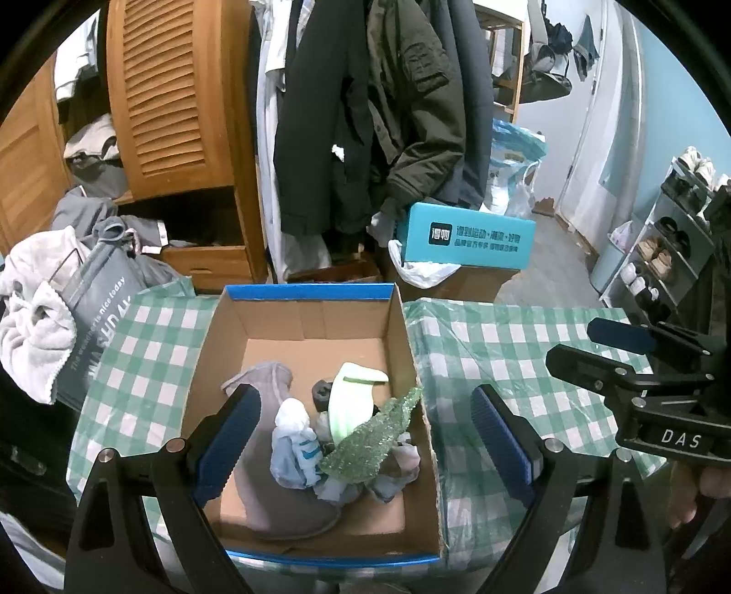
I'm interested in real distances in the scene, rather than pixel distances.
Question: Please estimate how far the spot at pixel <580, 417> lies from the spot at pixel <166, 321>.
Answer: 0.736 m

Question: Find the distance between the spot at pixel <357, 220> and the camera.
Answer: 0.636 m

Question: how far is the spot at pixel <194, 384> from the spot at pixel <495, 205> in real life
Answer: 0.701 m

